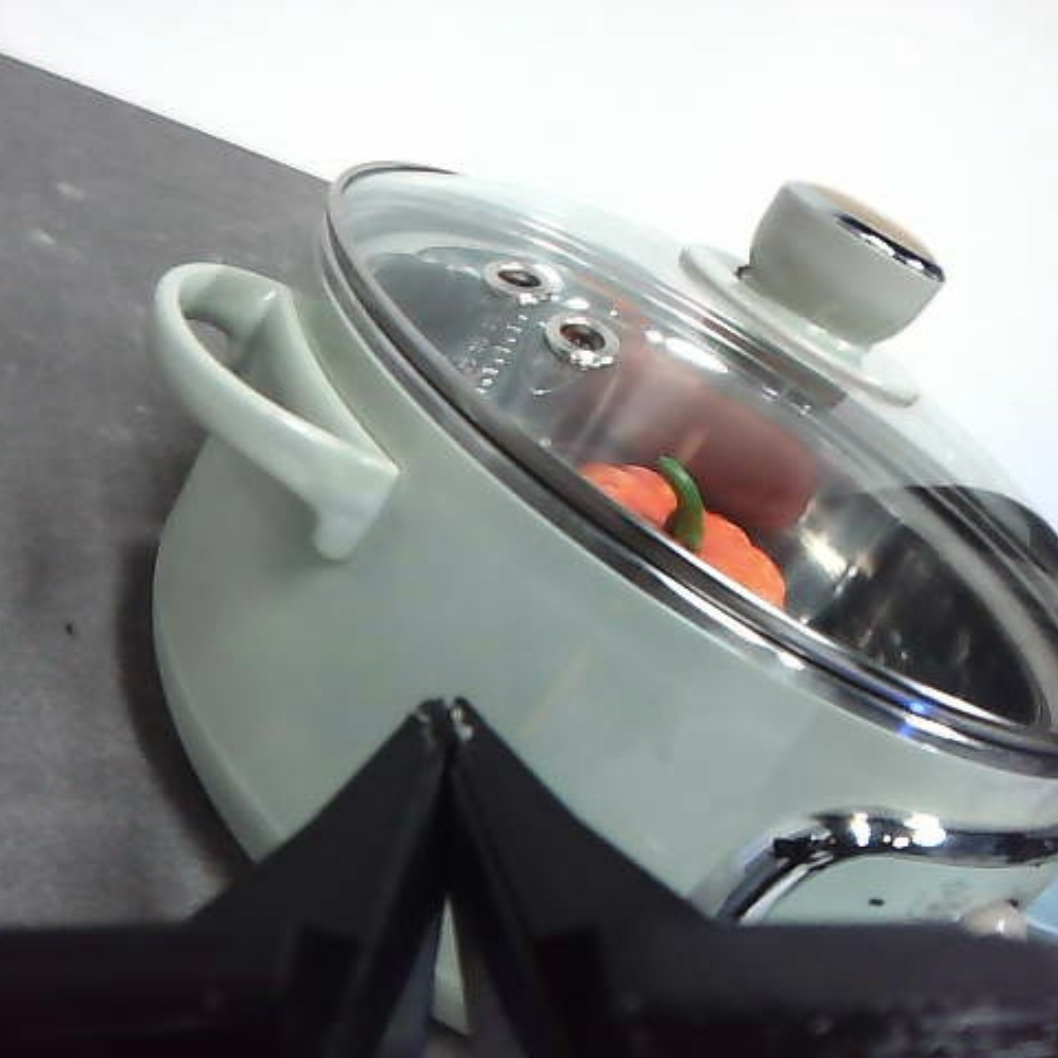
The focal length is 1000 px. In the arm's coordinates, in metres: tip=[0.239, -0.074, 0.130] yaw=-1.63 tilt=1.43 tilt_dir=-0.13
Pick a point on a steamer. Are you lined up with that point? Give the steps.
Steamer: pixel (430, 638)
Where the gripper would land if lowered straight down: below the image
Error right in the image ≈ 0.009 m
Error up in the image ≈ 0.054 m
Image right, in the arm's axes = (cos(yaw), sin(yaw)) = (cos(-1.63), sin(-1.63)) = (-0.059, -0.998)
Image up, in the arm's axes = (-sin(yaw), cos(yaw)) = (0.998, -0.059)
Move = error right · image right + error up · image up = 0.009 · (-0.059, -0.998) + 0.054 · (0.998, -0.059) = (0.053, -0.012) m
Target = tip + move = (0.239, -0.074) + (0.053, -0.012) = (0.292, -0.086) m
Distance to move = √(0.053² + (-0.012)²) = 0.054 m
Lined up (within 0.02 m)? 0.054 ≥ 0.02, so no
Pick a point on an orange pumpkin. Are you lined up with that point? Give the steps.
Orange pumpkin: pixel (704, 530)
Where the gripper would land if lowered straight down: below the image
Error right in the image ≈ 0.092 m
Error up in the image ≈ 0.151 m
Image right, in the arm's axes = (cos(yaw), sin(yaw)) = (cos(-1.63), sin(-1.63)) = (-0.059, -0.998)
Image up, in the arm's axes = (-sin(yaw), cos(yaw)) = (0.998, -0.059)
Move = error right · image right + error up · image up = 0.092 · (-0.059, -0.998) + 0.151 · (0.998, -0.059) = (0.145, -0.101) m
Target = tip + move = (0.239, -0.074) + (0.145, -0.101) = (0.384, -0.175) m
Distance to move = √(0.145² + (-0.101)²) = 0.177 m
Lined up (within 0.02 m)? 0.177 ≥ 0.02, so no
